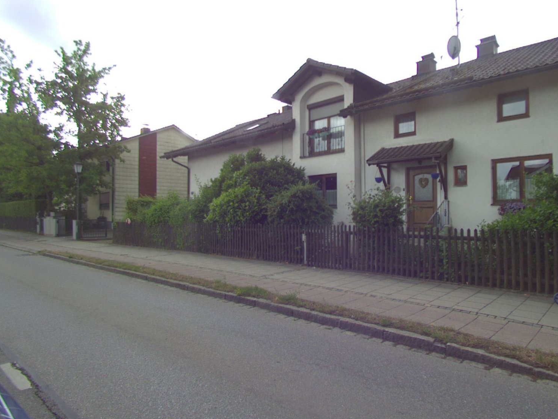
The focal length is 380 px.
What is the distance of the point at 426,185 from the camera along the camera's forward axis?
1188cm

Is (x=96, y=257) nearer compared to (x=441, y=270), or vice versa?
(x=441, y=270)

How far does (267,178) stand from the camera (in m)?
12.9

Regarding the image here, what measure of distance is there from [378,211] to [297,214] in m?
2.63

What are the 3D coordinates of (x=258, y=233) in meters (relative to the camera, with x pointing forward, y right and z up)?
(10.80, -0.57, -0.67)

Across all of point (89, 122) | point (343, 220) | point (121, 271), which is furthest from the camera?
point (89, 122)

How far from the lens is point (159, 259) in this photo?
463 inches

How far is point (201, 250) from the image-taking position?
12756mm

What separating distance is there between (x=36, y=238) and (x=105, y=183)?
207 inches

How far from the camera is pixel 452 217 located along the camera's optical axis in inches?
438

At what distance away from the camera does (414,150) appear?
1136 cm

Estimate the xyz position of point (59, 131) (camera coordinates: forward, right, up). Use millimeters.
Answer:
(25007, -14231, 4906)

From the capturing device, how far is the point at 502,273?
21.0 ft

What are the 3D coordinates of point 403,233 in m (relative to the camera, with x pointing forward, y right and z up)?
(7.58, 2.55, -0.48)

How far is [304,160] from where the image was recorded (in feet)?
48.8

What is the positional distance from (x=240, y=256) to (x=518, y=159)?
27.0 feet

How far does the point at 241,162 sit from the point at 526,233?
9.92m

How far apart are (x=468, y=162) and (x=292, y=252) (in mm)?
5825

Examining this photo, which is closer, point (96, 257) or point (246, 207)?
point (246, 207)

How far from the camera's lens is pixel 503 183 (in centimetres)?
1033

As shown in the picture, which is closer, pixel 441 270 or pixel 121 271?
pixel 441 270

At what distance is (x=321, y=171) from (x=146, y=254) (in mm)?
6952

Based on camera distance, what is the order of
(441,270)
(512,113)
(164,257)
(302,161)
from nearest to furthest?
(441,270) < (512,113) < (164,257) < (302,161)
